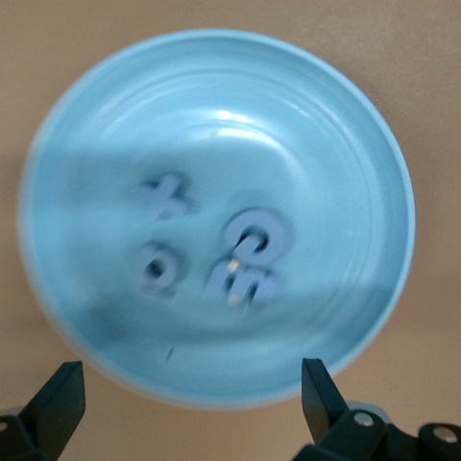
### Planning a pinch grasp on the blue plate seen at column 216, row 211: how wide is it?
~19.6 cm

